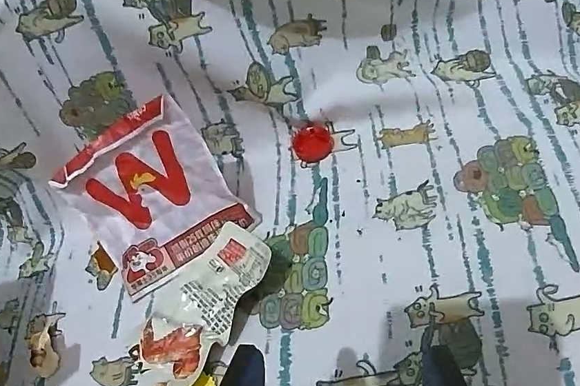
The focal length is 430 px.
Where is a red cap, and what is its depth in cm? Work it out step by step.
Position in the image: (312, 142)
Edge pixels: (293, 152), (332, 134)
Apparent span = sqrt((332 - 293)^2 + (152 - 134)^2) = 43 px
Physical span: about 3.3 cm
Depth = focal length * physical span / apparent span = 430 * 3.3 / 43 = 33.0 cm
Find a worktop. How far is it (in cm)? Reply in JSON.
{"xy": [483, 9], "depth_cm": 29.0}
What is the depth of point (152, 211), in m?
0.272
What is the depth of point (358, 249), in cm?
26.4
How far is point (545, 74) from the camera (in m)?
0.296
